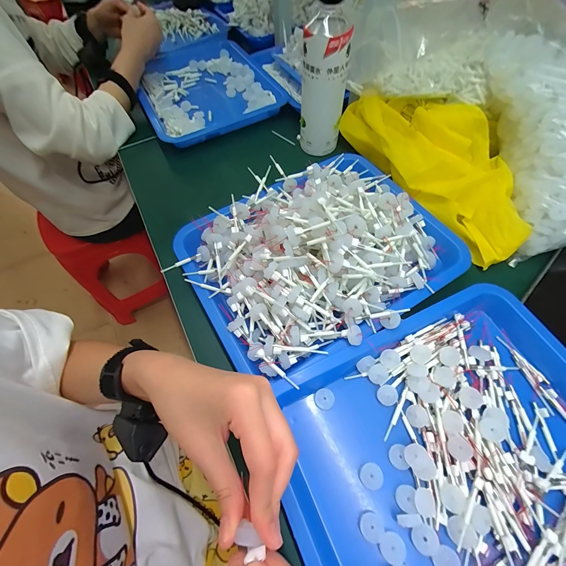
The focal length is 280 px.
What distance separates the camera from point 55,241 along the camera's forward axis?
79.3 cm

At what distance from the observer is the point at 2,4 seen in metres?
0.472

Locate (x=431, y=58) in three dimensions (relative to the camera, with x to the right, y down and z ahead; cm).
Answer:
(21.7, -33.0, 40.5)

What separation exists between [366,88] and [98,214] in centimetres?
67.4

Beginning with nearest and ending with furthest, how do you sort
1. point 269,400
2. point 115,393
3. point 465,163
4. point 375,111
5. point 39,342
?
point 269,400, point 115,393, point 39,342, point 465,163, point 375,111

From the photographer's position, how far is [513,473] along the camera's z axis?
25.3 cm

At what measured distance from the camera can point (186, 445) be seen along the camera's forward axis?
180 mm

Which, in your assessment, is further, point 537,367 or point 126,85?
point 126,85

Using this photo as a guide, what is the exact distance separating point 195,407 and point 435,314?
0.901 ft

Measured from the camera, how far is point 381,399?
29.7 centimetres

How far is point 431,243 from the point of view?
0.375 metres

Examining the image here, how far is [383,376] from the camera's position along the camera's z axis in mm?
304

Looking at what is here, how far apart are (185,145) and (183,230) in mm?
229

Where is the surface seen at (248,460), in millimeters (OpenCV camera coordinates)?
(-20, 105, 164)

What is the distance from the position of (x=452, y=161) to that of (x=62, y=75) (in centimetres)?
105.1

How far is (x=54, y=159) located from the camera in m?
0.557

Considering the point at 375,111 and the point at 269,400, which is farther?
the point at 375,111

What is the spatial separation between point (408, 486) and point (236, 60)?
833 mm

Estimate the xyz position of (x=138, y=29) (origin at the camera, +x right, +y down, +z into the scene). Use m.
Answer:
(-0.289, -0.506, 0.552)

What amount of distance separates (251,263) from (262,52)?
1.919ft

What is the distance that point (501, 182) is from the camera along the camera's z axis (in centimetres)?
37.6

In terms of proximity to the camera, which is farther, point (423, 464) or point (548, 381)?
point (548, 381)

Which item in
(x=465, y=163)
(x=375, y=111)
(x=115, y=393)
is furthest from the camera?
(x=375, y=111)
